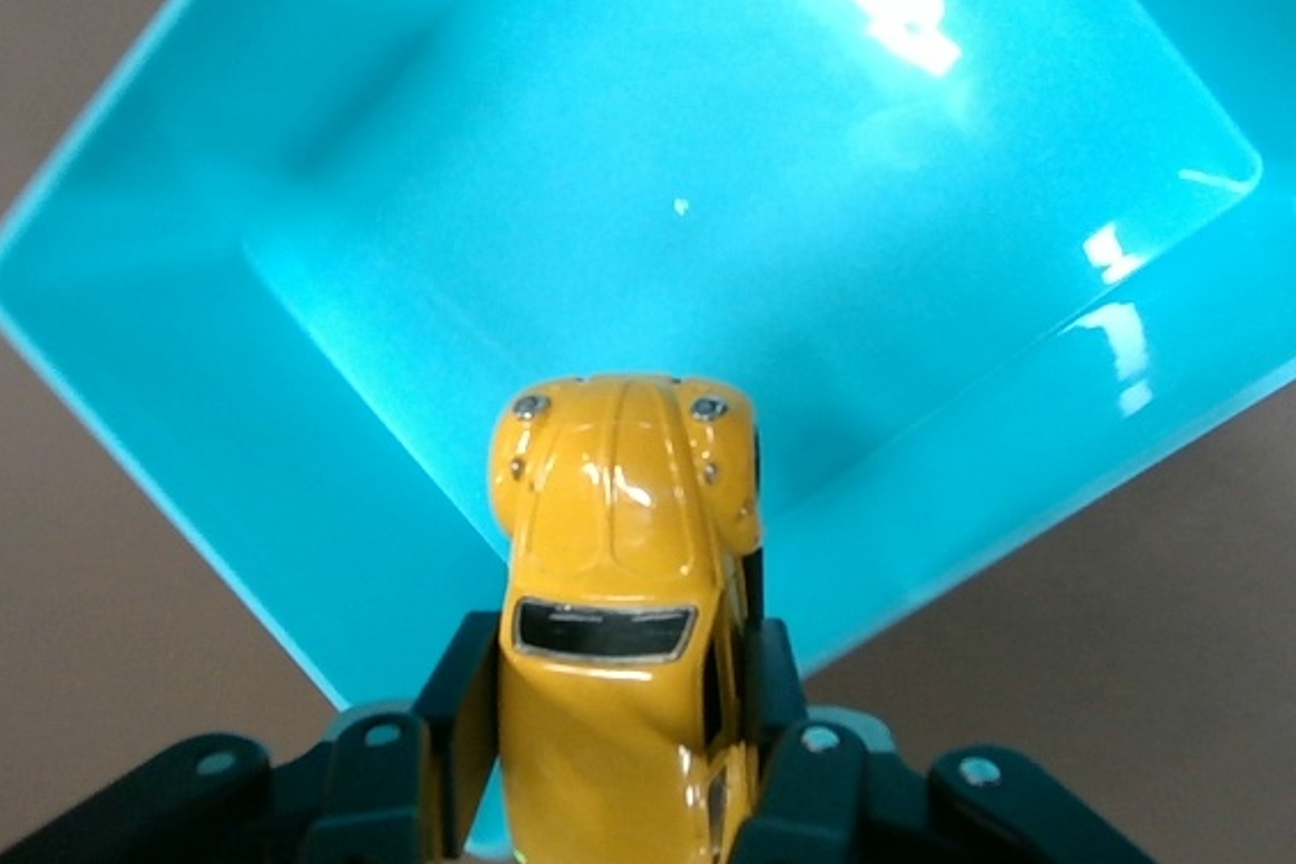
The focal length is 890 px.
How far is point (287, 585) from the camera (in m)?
0.280
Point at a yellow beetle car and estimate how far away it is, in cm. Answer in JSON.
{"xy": [622, 477], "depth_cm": 14.7}
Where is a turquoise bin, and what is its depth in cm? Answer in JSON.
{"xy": [964, 127], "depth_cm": 28.6}
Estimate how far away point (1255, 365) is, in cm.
19.8
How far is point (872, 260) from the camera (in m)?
0.303
